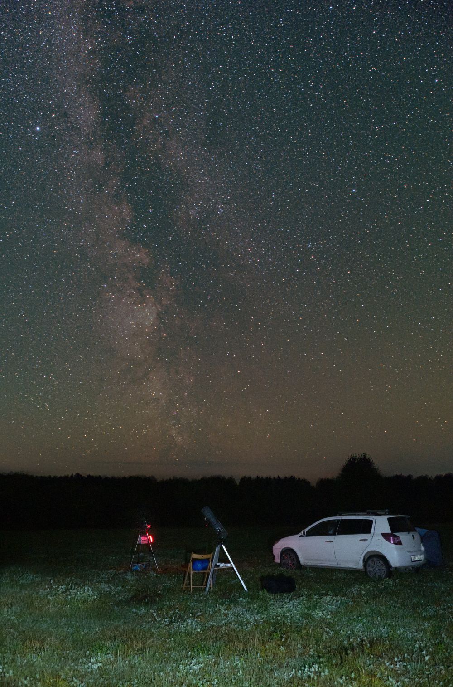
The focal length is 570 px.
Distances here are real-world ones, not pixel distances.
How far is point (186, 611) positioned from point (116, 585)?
429cm

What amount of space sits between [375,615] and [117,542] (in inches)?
945

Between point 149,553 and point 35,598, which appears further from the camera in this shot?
point 149,553

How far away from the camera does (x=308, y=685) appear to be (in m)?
6.94

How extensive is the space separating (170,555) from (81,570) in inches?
225

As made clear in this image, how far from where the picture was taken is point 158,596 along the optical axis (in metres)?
13.7

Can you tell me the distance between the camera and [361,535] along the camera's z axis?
1742 centimetres

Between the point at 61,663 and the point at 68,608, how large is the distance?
14.9ft

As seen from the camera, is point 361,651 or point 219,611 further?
point 219,611

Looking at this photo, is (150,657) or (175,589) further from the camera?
(175,589)

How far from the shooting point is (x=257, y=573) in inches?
695

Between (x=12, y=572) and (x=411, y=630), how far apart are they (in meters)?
13.4

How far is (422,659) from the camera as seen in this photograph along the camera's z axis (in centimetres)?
812

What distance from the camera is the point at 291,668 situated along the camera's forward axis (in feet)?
25.2

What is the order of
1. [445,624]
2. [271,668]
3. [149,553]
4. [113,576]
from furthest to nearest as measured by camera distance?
[149,553]
[113,576]
[445,624]
[271,668]

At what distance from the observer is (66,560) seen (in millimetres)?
22578

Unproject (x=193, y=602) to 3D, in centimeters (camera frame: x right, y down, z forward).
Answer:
(-74, 577, 1266)

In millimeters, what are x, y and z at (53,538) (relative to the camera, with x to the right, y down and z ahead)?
(-11598, 13043, 38125)

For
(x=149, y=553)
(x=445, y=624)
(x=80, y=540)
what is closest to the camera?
(x=445, y=624)

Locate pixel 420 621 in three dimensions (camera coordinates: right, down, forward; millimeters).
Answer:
(3639, 5205, 10648)

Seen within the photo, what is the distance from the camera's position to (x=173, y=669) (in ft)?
25.0

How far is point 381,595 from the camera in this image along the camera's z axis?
44.7 ft

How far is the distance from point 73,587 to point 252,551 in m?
13.2
